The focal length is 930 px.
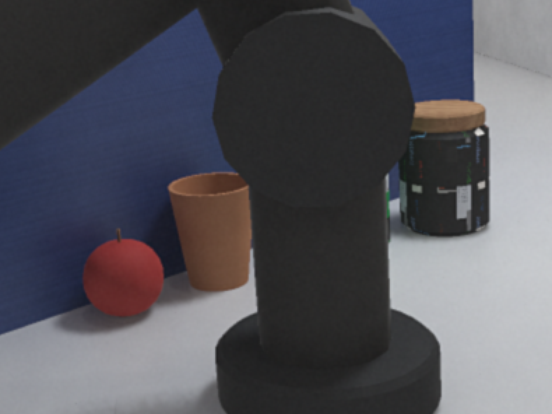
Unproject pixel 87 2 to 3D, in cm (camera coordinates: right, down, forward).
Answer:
(-9.4, -10.3, 45.7)

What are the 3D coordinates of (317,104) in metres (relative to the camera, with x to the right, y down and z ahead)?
(0.021, -0.051, 0.465)

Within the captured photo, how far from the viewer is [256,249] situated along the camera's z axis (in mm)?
531

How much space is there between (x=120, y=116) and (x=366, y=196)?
27.2cm

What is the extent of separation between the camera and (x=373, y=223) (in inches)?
20.23

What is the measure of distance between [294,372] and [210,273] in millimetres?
219

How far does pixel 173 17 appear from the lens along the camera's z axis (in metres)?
0.486

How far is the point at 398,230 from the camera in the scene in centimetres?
85.6

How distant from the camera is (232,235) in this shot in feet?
2.360

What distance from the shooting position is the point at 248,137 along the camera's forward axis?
0.471 m

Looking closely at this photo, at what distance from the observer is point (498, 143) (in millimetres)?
1144

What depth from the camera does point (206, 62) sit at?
75.7 centimetres

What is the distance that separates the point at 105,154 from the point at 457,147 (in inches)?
11.69

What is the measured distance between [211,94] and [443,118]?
0.195 m

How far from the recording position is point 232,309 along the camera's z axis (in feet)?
2.293

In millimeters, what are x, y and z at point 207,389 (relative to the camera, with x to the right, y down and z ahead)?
(-42, 113, 580)

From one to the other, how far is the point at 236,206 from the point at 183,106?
9.9cm
